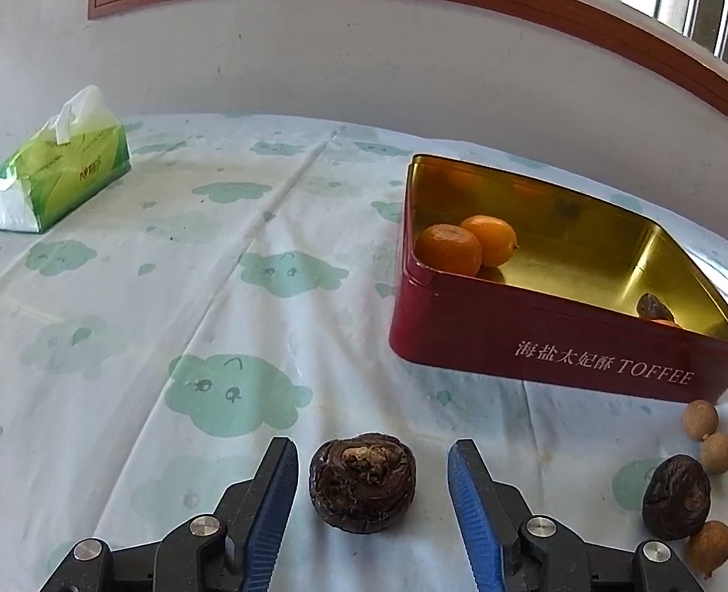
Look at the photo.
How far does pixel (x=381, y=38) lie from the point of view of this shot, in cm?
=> Depth: 56.4 centimetres.
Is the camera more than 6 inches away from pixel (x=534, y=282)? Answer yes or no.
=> yes
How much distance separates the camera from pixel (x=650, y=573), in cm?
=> Its depth is about 4.9 centimetres.
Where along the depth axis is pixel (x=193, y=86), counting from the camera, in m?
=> Approximately 0.647 metres.
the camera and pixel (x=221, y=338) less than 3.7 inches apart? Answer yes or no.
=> no
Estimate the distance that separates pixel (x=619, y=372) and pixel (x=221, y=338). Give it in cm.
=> About 20.6 centimetres.
